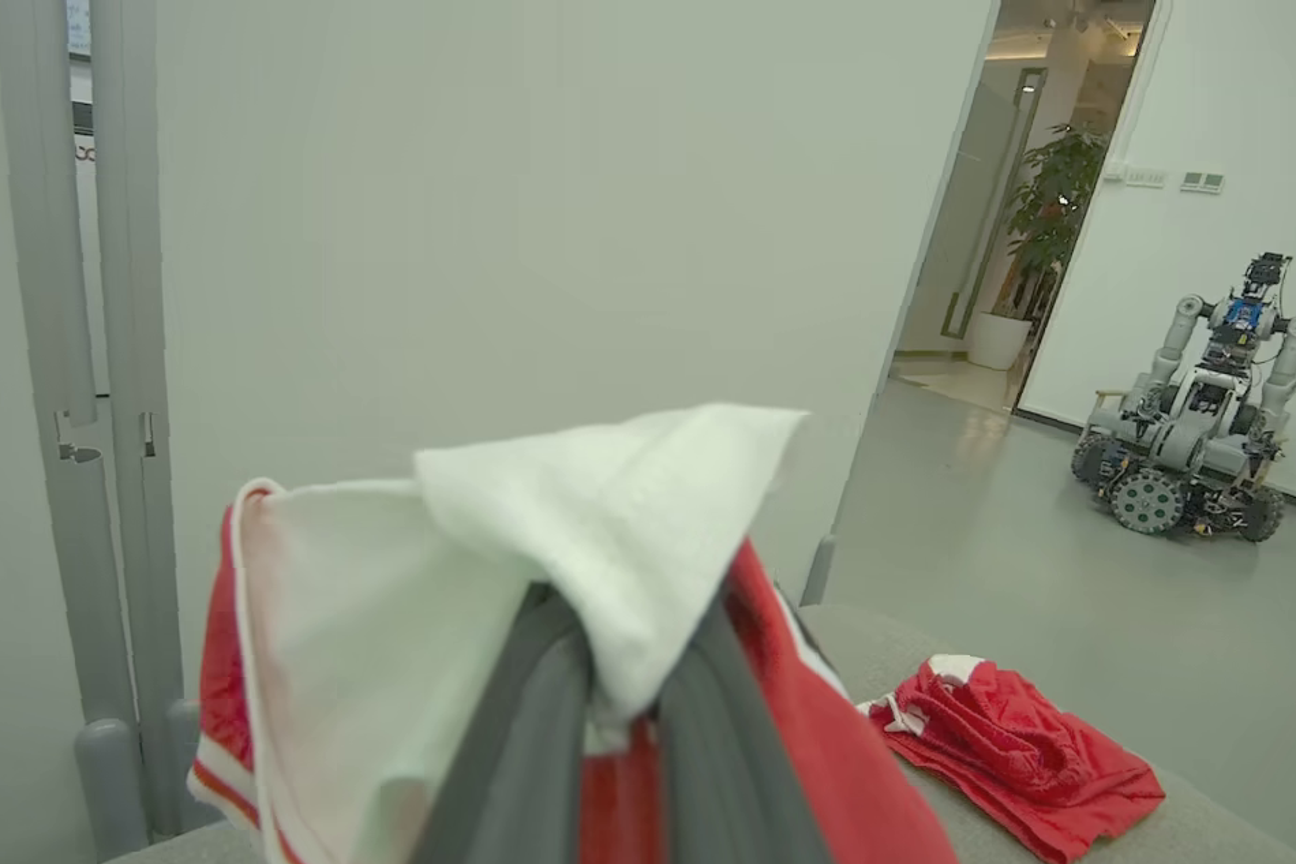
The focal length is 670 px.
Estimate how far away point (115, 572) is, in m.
0.510
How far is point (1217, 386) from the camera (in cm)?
229.4
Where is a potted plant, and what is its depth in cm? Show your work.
Position in the image: (1051, 199)
Edge pixels: (994, 367), (1074, 127)
Size in the image = √((1074 − 994)² + (367 − 127)²) = 253 px
Actual size ≈ 144.7 cm
Distance = focal length × actual size / size in the image = 670 × 144.7 / 253 = 383.2 cm
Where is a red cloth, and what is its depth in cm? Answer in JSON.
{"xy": [1026, 759], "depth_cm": 42.2}
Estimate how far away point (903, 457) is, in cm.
274.3
